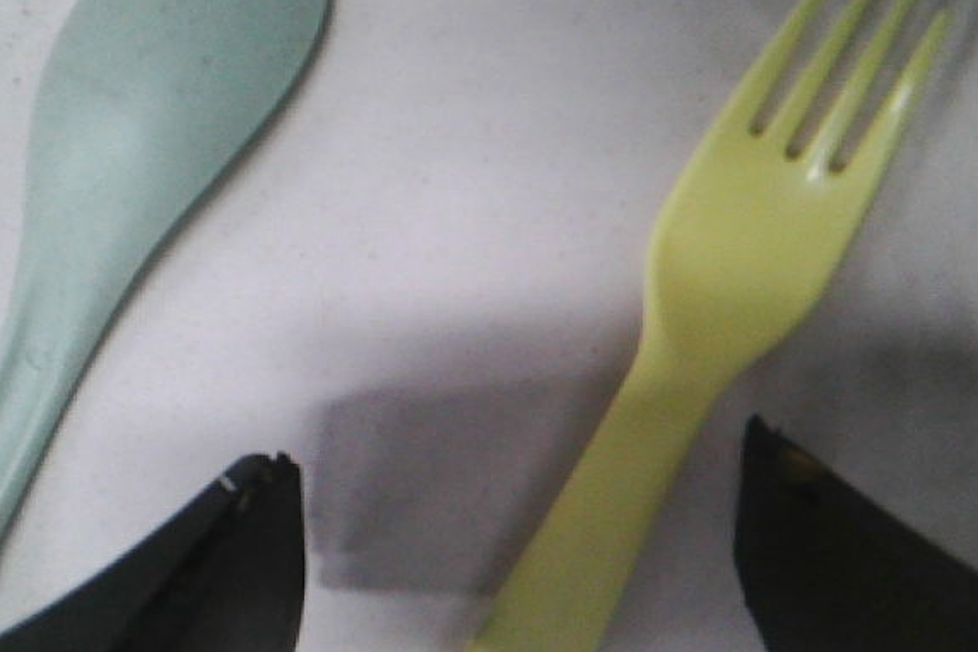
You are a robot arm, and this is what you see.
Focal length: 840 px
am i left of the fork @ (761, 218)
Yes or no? Yes
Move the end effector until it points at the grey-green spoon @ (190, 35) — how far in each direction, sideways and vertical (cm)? Left by 5.1 cm and up by 6.0 cm
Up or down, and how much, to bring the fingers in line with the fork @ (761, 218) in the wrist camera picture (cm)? Up by 3.6 cm
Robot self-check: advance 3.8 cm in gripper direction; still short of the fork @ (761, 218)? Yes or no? No
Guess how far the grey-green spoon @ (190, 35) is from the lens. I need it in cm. 13.0 cm
